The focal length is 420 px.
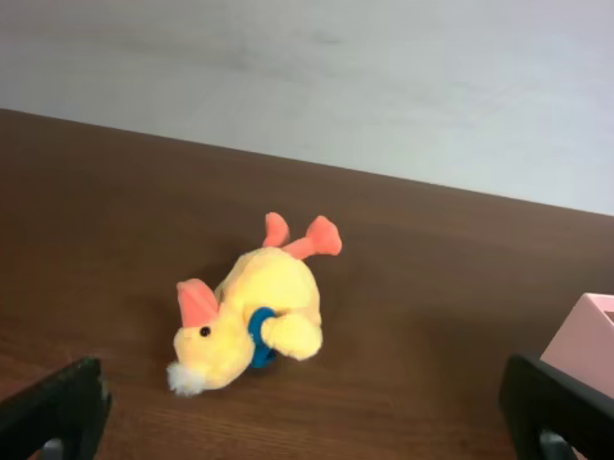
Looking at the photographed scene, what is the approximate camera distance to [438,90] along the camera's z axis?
0.556m

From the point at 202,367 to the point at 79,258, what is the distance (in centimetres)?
18.5

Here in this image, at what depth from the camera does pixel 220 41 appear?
55.8 centimetres

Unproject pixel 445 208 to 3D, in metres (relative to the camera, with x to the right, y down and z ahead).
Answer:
(0.186, -0.028, 0.555)

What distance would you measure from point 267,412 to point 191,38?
1.630 ft

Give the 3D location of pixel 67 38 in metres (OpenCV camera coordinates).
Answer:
(-0.337, -0.269, 0.581)

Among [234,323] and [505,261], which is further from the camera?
[505,261]

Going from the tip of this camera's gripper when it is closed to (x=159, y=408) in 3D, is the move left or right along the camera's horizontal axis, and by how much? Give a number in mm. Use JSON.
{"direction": "left", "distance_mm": 91}

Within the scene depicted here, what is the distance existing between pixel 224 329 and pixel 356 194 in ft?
1.079

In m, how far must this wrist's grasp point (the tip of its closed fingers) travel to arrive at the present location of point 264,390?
0.198

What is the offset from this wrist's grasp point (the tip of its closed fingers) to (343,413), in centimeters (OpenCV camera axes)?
(2.4, 8.6, 17.5)

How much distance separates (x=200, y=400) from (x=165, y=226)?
20.9 centimetres

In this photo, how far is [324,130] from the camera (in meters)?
0.600

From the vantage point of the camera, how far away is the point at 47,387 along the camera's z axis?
76 mm

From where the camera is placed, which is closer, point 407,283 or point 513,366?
point 513,366

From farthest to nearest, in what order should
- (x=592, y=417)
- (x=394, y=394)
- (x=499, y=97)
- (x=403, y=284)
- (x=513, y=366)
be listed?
(x=499, y=97) → (x=403, y=284) → (x=394, y=394) → (x=513, y=366) → (x=592, y=417)

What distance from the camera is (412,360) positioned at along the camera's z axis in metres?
0.317

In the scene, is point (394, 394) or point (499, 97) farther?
point (499, 97)

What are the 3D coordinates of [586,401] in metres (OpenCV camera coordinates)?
(0.047, 0.029, 0.069)

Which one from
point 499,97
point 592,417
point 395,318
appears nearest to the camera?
point 592,417

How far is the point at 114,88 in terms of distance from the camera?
0.606 meters

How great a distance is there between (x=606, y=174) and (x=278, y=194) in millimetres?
471

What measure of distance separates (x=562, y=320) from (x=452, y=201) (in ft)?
0.760

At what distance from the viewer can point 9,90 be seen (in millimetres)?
627

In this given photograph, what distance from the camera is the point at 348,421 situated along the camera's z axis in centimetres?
26.6

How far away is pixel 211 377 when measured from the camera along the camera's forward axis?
25.6 cm

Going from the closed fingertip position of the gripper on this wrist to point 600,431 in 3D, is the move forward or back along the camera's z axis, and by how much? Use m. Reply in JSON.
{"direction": "back", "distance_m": 0.030}
